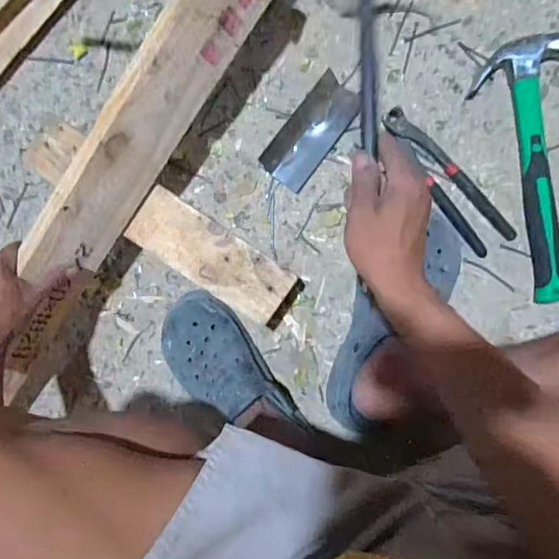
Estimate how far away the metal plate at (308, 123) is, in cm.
66.1
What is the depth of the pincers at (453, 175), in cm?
63.3
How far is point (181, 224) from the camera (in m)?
0.623
